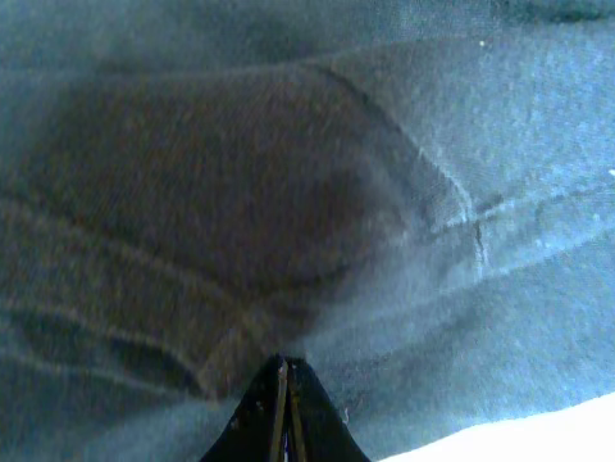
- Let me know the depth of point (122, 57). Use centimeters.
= 7.9
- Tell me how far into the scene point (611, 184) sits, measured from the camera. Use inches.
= 3.5
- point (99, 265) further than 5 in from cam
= No.
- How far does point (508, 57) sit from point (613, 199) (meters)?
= 0.038
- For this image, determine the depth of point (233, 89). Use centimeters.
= 8.2
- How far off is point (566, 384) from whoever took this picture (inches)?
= 4.0
